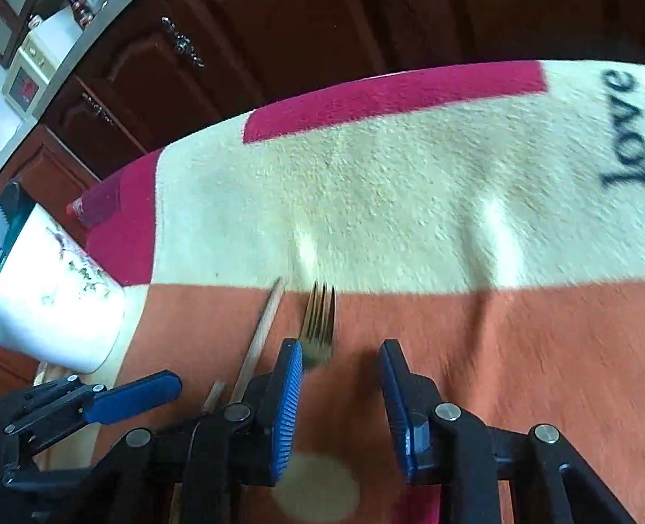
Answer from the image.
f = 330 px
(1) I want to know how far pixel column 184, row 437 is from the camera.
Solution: About 6.9 centimeters from the camera.
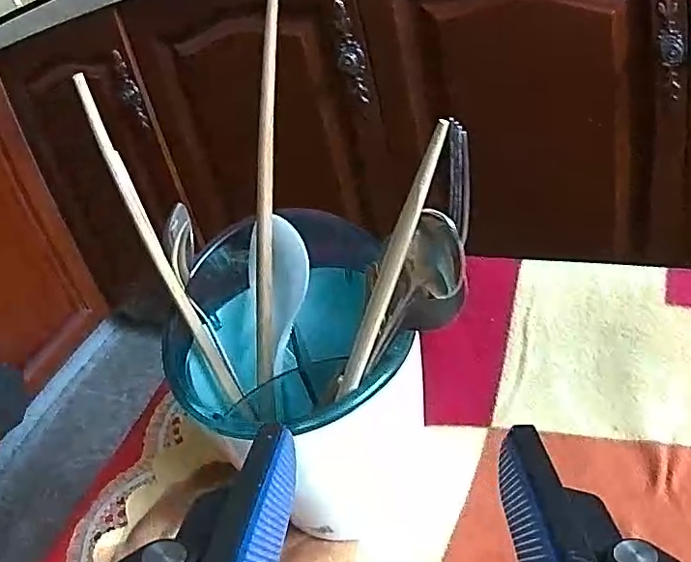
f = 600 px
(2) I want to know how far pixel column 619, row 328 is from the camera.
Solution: About 33.1 centimeters from the camera.
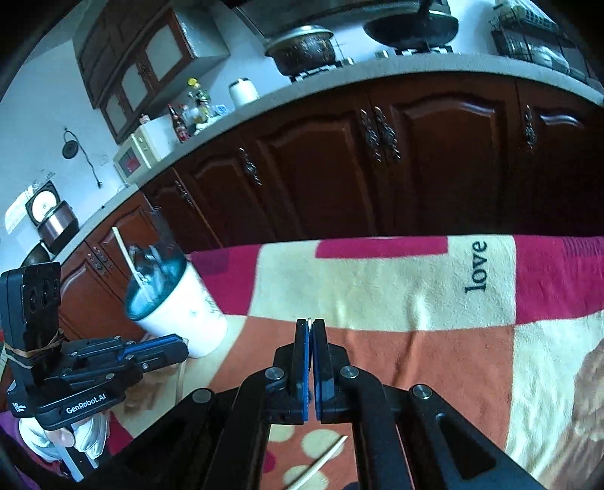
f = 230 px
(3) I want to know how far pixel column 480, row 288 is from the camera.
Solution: About 19.3 centimeters from the camera.
